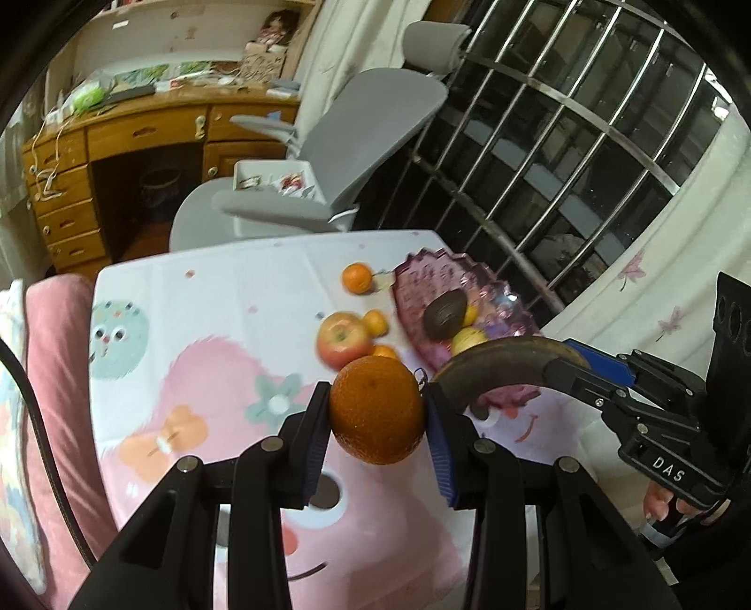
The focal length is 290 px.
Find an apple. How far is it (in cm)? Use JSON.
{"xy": [342, 339], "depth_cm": 31.3}
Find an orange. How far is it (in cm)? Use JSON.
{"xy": [376, 411], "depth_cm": 9.9}
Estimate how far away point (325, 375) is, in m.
0.336
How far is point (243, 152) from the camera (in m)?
0.898
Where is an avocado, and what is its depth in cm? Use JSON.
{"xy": [441, 316], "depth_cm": 38.5}
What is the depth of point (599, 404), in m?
0.112
